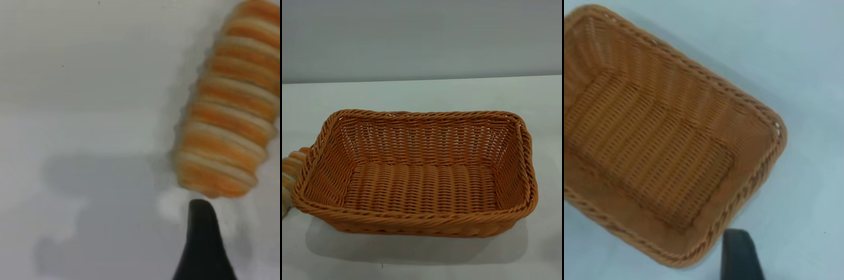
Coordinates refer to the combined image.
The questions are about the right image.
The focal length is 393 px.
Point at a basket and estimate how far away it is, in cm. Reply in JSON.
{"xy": [642, 135], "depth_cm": 50.9}
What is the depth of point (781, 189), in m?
0.489
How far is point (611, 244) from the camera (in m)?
0.486
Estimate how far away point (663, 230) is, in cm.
45.5
